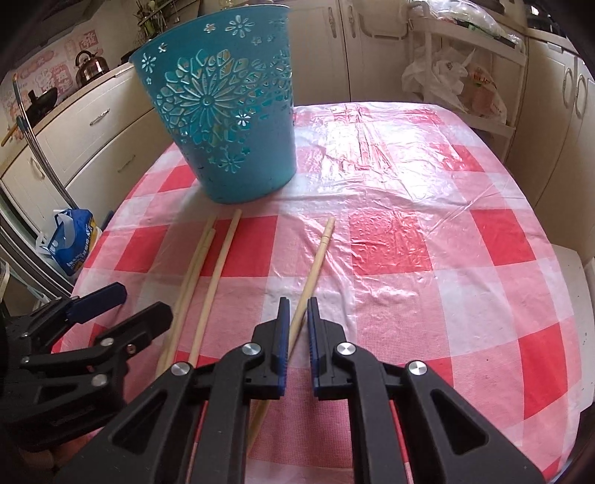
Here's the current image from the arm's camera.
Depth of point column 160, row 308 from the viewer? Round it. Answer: Roughly 4 in
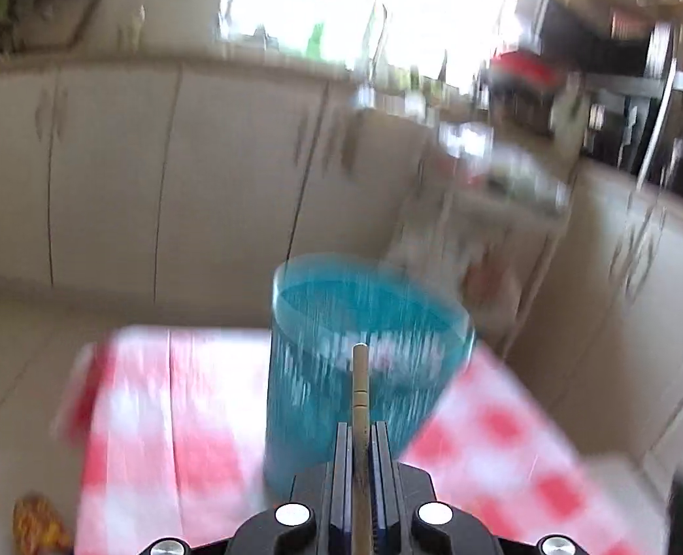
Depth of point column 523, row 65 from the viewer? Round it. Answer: Roughly 44 in
